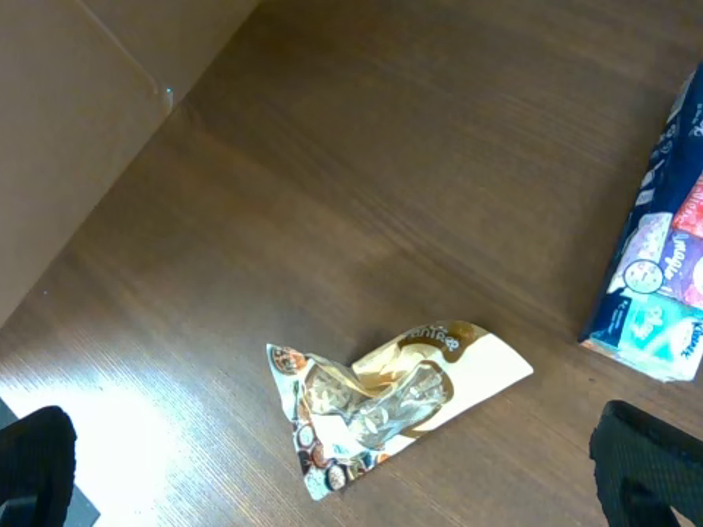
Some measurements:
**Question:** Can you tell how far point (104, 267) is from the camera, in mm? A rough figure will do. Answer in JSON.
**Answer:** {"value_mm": 546}

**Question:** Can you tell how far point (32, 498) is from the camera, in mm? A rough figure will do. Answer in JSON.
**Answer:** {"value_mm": 86}

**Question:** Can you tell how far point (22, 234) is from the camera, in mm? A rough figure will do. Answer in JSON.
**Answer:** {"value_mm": 515}

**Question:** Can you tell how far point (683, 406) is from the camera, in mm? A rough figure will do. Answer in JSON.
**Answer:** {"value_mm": 378}

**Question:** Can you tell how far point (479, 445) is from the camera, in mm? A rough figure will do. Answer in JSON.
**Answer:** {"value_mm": 404}

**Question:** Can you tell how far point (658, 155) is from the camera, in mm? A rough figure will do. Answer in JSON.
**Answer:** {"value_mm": 417}

